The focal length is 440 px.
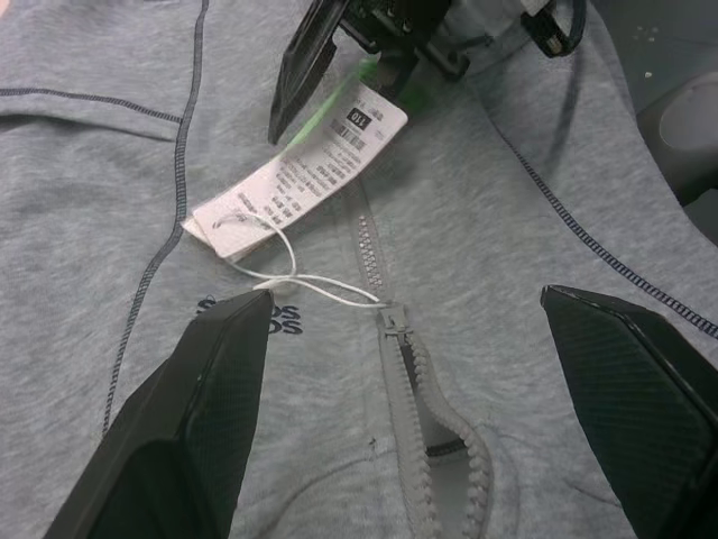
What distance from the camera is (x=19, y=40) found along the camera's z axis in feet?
0.793

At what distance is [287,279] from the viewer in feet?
0.586

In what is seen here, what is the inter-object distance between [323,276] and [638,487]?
0.132 m

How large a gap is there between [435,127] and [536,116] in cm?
5.0

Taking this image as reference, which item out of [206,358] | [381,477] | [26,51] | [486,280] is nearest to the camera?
[206,358]

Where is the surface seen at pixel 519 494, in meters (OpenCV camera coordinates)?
(0.049, 0.068, 0.133)

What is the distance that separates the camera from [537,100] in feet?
0.719

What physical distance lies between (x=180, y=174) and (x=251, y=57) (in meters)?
0.090

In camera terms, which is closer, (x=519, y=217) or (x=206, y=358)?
(x=206, y=358)

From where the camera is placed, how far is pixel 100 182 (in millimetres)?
204

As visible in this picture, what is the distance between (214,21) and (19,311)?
0.204 metres

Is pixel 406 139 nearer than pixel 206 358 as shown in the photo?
No

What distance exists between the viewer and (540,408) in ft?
0.486

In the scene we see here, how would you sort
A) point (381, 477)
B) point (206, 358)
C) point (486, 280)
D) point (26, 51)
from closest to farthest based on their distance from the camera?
point (206, 358) → point (381, 477) → point (486, 280) → point (26, 51)

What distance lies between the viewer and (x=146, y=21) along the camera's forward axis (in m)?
0.271

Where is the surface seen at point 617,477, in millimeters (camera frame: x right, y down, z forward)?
(44, 35, 75)

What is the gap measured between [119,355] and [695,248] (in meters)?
0.230

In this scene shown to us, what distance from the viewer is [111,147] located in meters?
0.221

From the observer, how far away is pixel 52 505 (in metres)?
0.140

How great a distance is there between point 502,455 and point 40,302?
17.8cm

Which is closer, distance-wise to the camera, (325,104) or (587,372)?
(587,372)

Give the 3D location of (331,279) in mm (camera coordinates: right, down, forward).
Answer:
(-11, 3, 183)

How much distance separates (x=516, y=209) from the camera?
0.189 metres
